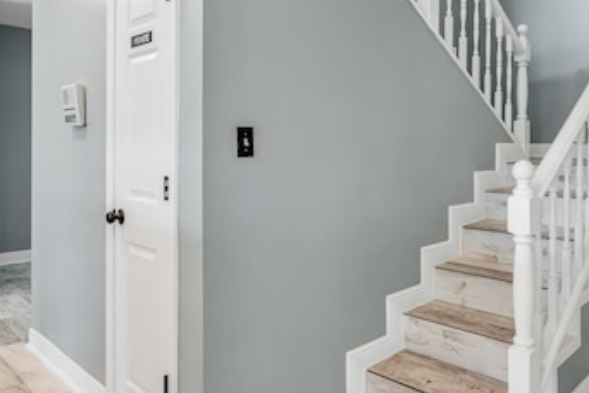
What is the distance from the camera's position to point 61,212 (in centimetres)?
301

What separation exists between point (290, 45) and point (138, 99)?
67 cm

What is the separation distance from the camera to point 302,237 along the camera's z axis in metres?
2.11

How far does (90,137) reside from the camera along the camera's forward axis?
2.67 meters

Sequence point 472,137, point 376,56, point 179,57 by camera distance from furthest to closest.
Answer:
point 472,137, point 376,56, point 179,57

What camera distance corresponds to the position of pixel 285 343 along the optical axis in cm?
209

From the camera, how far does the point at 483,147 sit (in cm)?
299

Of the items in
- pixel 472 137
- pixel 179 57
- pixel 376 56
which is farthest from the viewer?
pixel 472 137

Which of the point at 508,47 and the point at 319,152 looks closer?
the point at 319,152

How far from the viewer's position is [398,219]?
2.47 metres

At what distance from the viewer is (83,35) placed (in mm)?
2698

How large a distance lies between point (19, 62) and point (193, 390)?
5.25 metres

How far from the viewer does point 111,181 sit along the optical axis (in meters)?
2.44

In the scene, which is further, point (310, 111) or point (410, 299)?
point (410, 299)

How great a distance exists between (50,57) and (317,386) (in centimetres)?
233

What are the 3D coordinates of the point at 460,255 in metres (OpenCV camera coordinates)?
(0.98, 0.34, 2.83)

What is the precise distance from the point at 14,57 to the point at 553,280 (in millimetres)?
5990

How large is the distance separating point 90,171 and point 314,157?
47.3 inches

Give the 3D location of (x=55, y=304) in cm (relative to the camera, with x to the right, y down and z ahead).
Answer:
(-127, 58, 313)

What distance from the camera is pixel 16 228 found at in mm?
6134

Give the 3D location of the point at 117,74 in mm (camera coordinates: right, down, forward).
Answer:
(-751, -546, 2346)

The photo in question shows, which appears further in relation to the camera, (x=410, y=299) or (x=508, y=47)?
(x=508, y=47)

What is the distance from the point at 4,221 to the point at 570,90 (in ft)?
19.5
